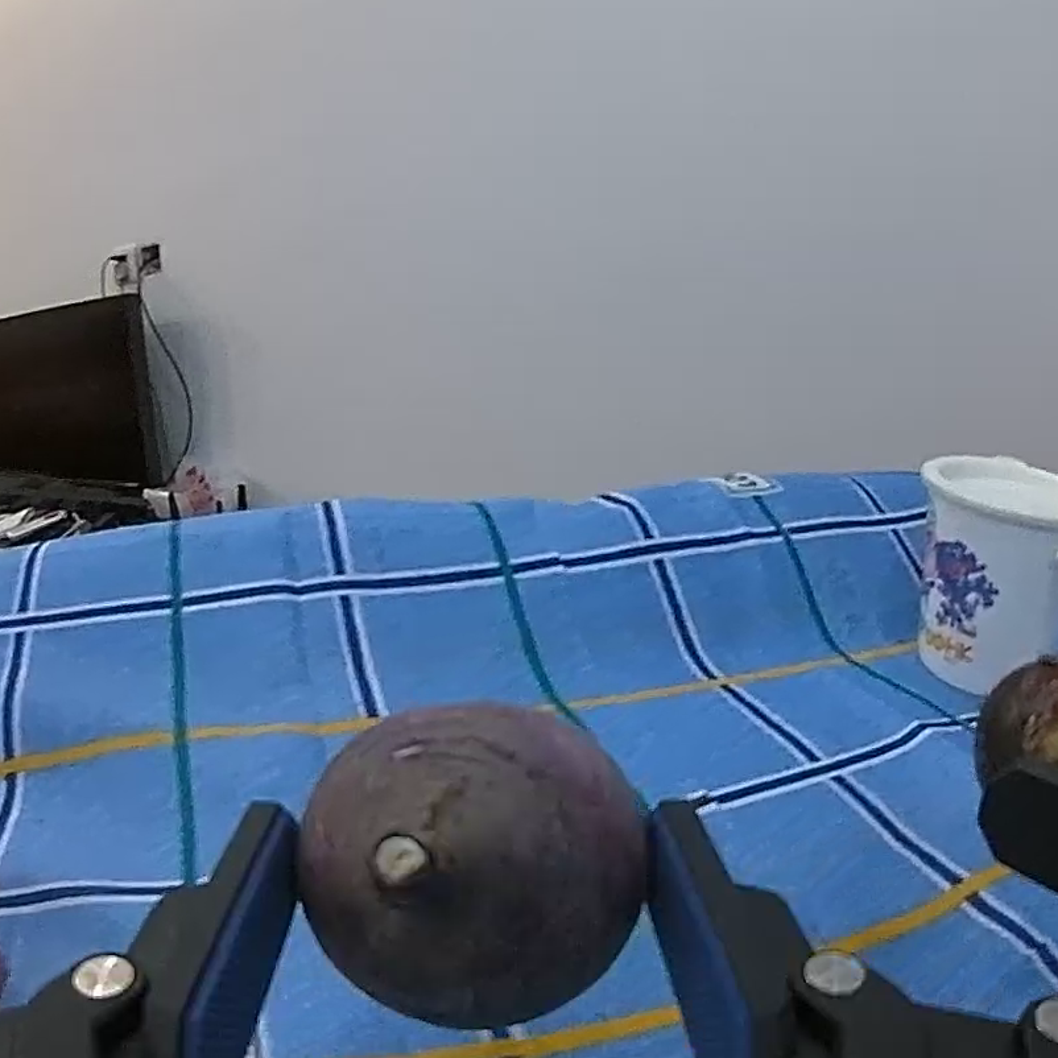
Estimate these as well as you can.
**Looking at the round purple fruit near <474, 846>, how wide is it?
(A) 9.3 cm
(B) 4.9 cm**
(B) 4.9 cm

**I want to know how far the white mug near <1008, 566> is from the round purple fruit near <474, 846>.
(A) 58.0 cm
(B) 31.2 cm**
(B) 31.2 cm

**Please tell me the depth of the round purple fruit near <474, 846> as seen from the camera.
(A) 6.8 cm
(B) 9.7 cm**
(B) 9.7 cm

